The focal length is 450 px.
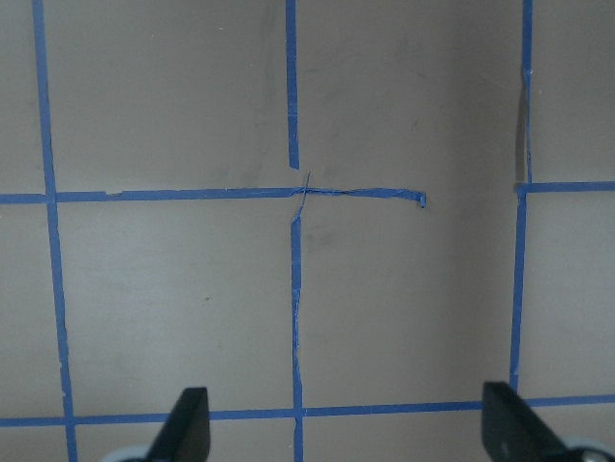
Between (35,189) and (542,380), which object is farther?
(542,380)

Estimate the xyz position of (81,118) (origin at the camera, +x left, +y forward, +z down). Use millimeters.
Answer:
(221, 440, -110)

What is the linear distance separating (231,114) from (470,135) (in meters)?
0.24

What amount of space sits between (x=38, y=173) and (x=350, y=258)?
323 millimetres

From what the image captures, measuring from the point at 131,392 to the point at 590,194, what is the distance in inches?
20.80

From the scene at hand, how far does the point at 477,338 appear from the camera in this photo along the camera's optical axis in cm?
48.6

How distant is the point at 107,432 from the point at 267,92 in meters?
0.40

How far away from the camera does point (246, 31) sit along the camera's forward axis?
43.6 centimetres

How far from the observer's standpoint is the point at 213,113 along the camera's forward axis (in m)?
0.45

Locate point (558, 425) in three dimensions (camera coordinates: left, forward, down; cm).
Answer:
(-28.2, 50.2, 21.9)

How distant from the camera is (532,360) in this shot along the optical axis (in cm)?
49.1

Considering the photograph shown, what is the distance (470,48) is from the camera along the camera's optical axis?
44.7 cm

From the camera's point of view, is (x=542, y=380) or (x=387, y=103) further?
(x=542, y=380)

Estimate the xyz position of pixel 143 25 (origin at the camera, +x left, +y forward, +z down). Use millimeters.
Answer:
(157, 432, -197)

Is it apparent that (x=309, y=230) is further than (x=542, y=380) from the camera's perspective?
No

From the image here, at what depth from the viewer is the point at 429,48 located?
0.45 meters

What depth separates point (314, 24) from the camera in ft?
1.44

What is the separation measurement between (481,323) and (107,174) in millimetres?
418

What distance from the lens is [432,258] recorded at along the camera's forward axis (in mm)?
472

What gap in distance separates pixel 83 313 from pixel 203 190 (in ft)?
0.59

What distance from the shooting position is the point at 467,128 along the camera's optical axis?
45.7 cm
